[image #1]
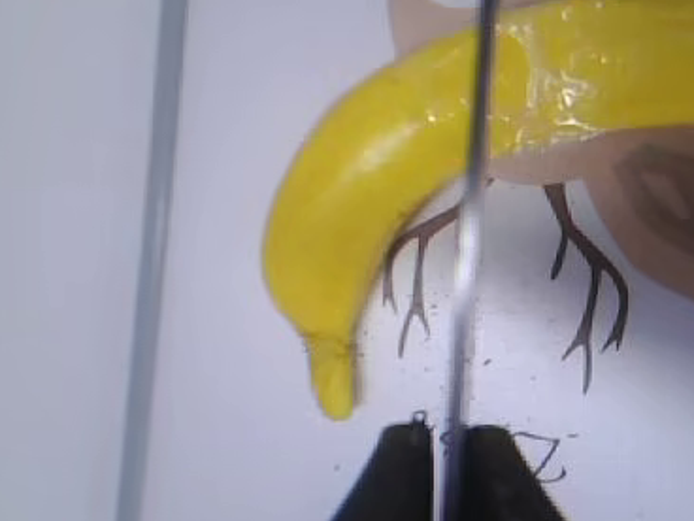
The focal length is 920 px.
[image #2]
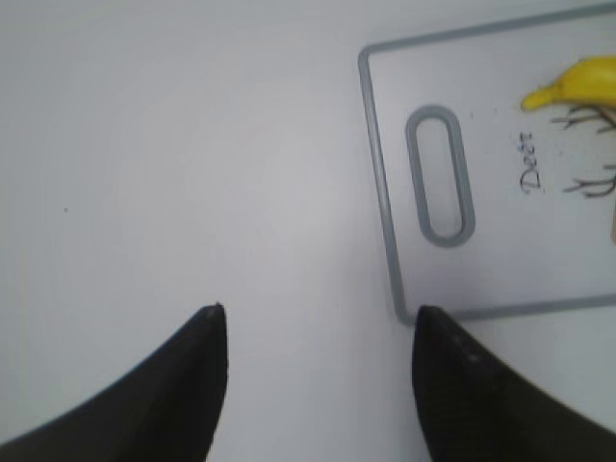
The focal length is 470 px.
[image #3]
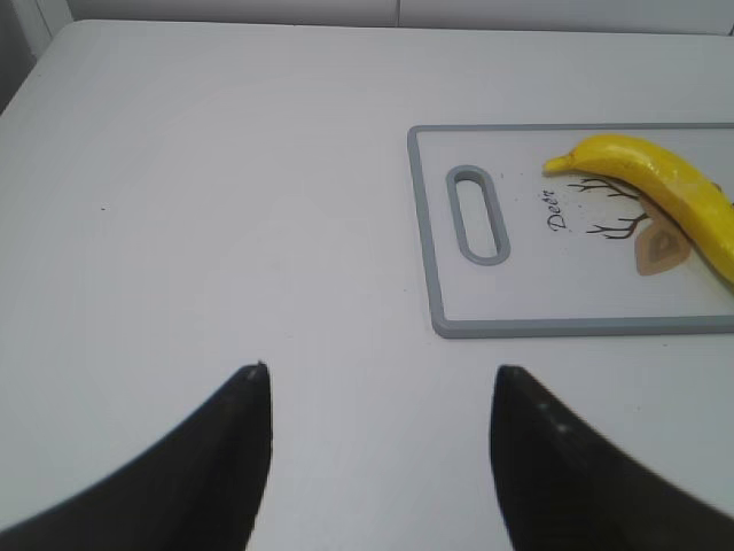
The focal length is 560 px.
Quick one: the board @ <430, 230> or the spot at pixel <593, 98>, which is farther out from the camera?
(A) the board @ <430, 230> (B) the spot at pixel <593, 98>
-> B
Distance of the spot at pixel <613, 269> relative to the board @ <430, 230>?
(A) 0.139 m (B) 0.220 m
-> A
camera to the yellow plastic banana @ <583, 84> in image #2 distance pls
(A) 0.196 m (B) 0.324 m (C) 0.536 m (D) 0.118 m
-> B
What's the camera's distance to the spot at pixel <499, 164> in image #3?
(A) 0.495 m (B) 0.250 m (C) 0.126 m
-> A
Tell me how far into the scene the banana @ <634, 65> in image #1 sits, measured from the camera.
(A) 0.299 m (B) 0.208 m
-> B
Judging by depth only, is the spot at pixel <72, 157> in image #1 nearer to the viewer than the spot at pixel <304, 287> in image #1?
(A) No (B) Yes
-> A
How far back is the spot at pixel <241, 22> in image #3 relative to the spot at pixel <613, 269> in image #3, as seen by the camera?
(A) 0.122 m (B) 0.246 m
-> B
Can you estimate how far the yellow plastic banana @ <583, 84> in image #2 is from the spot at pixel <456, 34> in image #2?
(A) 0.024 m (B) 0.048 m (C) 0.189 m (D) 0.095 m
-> D
